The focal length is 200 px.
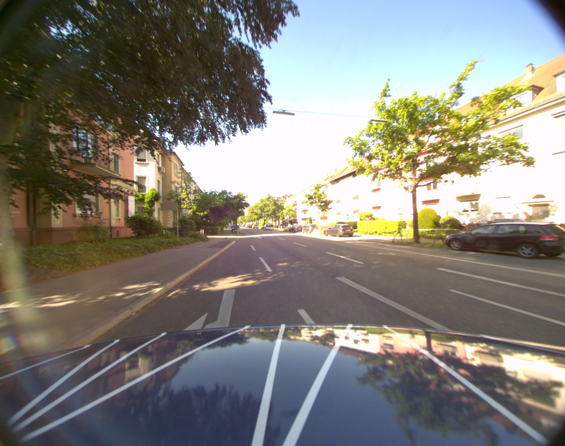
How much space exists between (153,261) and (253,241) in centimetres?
1087

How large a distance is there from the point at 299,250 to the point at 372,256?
411 centimetres

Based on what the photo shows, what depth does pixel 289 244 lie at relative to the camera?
49.7ft

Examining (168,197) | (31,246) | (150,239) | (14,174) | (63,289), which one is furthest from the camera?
(168,197)

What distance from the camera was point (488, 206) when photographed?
1895 centimetres

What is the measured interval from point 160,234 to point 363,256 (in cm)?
1420

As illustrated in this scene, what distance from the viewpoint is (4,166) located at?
5.01 metres

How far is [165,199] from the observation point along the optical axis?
1108 inches

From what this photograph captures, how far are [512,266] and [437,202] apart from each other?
19.8 metres

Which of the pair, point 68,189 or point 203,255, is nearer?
point 68,189

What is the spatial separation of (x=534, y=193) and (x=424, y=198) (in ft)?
29.3

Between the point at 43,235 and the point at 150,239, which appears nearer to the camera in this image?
the point at 43,235

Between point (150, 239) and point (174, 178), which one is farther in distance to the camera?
point (174, 178)

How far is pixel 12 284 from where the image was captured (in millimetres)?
4780

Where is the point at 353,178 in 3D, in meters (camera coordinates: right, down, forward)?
(13.99, -9.31, 39.57)

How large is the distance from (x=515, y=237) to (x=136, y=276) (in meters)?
14.7

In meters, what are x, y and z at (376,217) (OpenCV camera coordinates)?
(14.57, -1.24, 31.10)

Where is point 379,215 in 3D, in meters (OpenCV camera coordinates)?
(14.62, -1.53, 30.19)

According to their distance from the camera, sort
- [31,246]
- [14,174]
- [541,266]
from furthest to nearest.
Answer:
[31,246], [541,266], [14,174]

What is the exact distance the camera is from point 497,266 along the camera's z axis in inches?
281

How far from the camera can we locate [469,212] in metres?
20.6

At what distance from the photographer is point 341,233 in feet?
71.0

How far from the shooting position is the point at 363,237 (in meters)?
22.0
